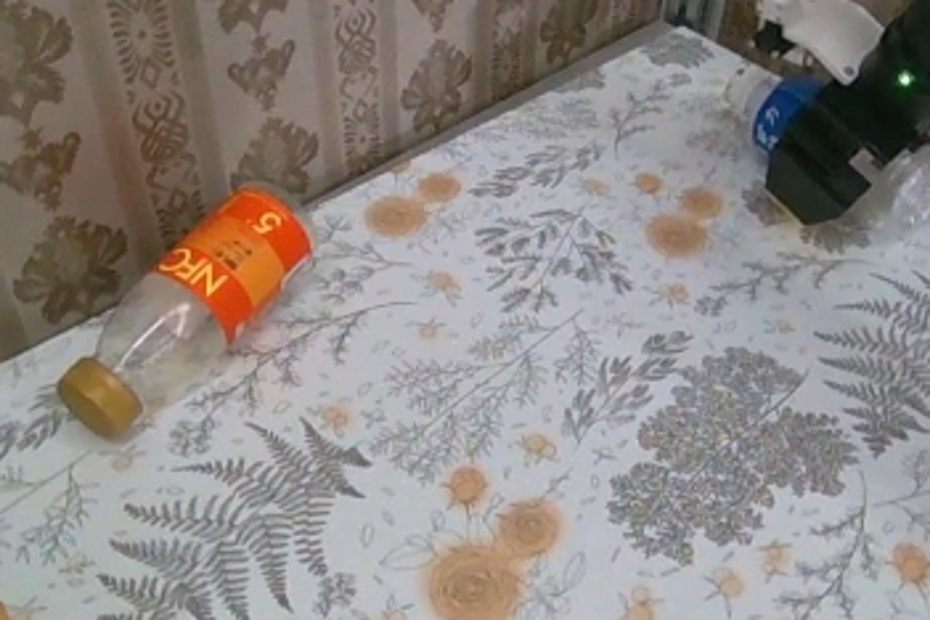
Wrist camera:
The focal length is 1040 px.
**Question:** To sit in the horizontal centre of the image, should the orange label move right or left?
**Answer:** right

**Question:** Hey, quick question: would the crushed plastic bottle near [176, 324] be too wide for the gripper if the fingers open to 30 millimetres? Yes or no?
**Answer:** yes

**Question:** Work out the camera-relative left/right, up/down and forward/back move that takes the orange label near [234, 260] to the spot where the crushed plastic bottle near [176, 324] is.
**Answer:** 26 millimetres to the left, 33 millimetres down, 16 millimetres back

